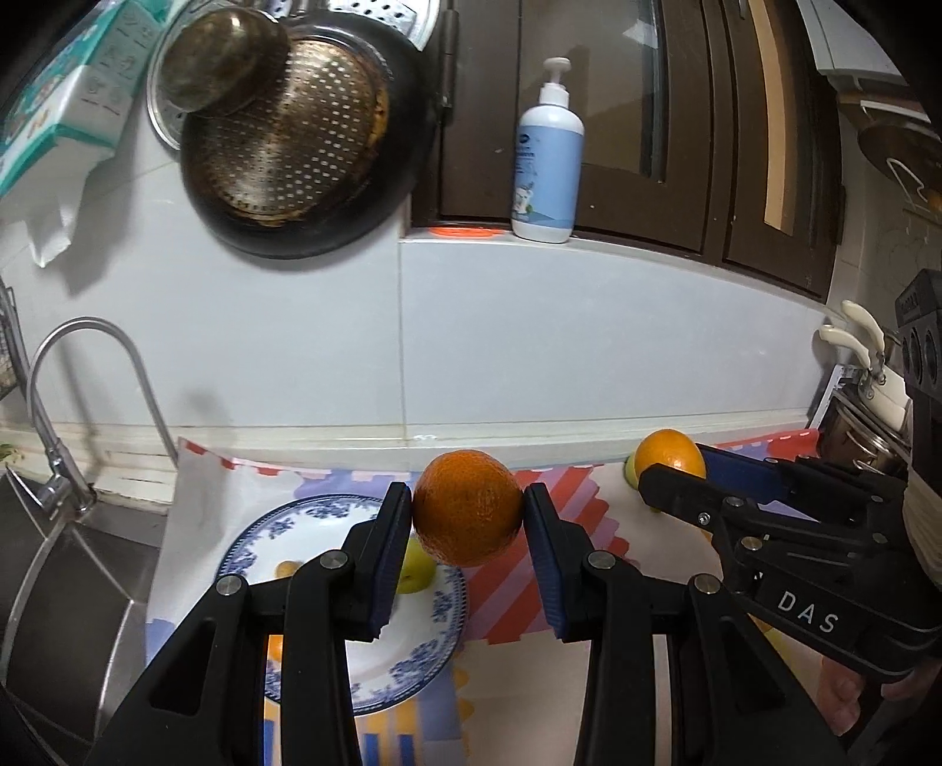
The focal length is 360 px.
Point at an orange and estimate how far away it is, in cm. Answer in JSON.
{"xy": [465, 501], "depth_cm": 10.8}
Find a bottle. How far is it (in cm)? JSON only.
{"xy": [551, 131], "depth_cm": 24.1}
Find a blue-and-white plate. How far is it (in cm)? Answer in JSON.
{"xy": [413, 647], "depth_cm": 21.8}
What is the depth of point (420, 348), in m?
0.33
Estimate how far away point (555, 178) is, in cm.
26.6
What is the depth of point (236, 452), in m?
0.35
